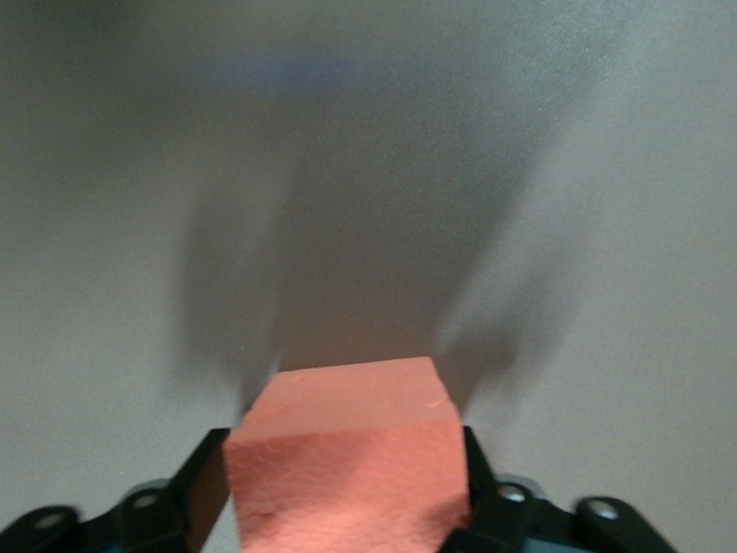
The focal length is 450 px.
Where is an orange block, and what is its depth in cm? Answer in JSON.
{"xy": [347, 455], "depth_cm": 10.9}
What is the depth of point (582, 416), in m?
0.17
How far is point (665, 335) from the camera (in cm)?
16.4
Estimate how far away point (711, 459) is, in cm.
16.9
